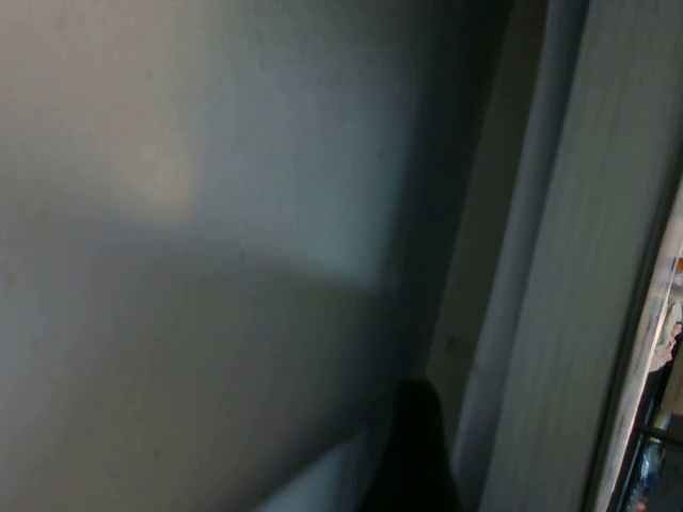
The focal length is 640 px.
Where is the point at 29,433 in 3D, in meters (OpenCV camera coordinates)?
(-0.035, 0.019, 0.075)

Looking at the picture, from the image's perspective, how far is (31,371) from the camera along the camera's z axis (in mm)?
73

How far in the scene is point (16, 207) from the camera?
6.8cm

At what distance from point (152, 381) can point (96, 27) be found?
0.05 metres

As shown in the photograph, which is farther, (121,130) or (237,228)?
(237,228)

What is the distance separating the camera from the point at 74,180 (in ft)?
0.24

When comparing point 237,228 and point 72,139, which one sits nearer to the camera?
point 72,139

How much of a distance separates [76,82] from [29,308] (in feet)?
0.08

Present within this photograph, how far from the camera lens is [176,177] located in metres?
0.09

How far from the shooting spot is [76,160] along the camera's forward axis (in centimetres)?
7.2

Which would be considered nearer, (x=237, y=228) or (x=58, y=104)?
(x=58, y=104)

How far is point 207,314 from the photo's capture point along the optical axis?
95mm

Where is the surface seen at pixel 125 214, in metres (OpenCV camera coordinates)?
(-0.026, -0.006, 0.079)

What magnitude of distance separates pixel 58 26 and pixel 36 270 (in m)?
0.03

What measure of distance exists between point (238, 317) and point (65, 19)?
49mm

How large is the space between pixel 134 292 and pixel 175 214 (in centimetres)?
1.2

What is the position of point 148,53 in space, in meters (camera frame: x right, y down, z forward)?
(-0.023, -0.025, 0.077)

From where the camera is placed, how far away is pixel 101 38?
7.2 cm

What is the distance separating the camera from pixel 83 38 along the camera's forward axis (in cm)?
7.0

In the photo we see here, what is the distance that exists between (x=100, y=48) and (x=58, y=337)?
0.03 m

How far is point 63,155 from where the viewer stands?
0.232ft
